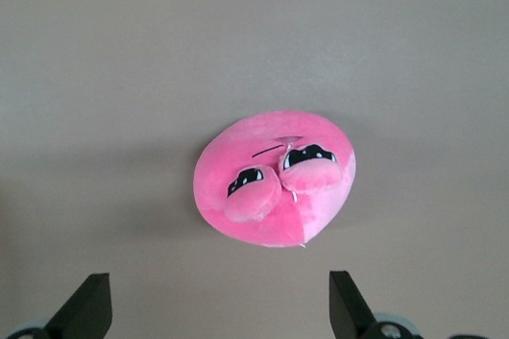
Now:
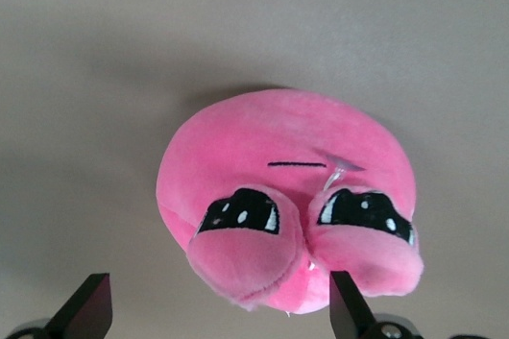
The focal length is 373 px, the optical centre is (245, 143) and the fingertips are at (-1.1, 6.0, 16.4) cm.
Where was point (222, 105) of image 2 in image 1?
[216, 139]
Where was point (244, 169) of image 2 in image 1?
[240, 164]
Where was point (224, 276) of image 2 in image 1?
[244, 207]
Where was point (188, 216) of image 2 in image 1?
[220, 205]
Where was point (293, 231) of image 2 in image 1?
[271, 176]
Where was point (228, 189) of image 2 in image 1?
[234, 176]
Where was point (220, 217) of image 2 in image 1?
[234, 186]
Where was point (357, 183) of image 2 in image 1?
[300, 145]
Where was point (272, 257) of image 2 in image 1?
[264, 189]
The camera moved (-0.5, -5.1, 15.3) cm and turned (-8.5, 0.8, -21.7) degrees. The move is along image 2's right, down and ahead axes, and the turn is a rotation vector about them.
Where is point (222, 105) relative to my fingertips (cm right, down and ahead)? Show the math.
In image 1: (216, 139)
Lens distortion: small
With the camera's turn undone = (216, 139) rotated by (8.5, -0.8, 21.7) degrees = (224, 73)
Parallax in y = 73 - 105 = -32 px
Pixels from centre = 73 - 143 = -70 px
Depth = (focal length * move down - pixels from centre * move ahead) / parallax = (373 * (-5.1) - (-70) * 15.3) / (-32) = (-1902.3 - (-1071)) / (-32) = -831.3 / (-32) = 26.0 cm
Right of the camera = (x - centre x) * depth / focal length = (222 - 245) * 26.0 / 373 = -1.6 cm
Down from the camera = (y - centre y) * depth / focal length = (105 - 143) * 26.0 / 373 = -2.6 cm
From the fingertips = (right, down, depth) - fingertips = (-1.6, -2.6, 26.0) - (-1.1, 6.0, 16.4) = (-0.5, -8.6, 9.6) cm
Is that point where the fingertips would close? no
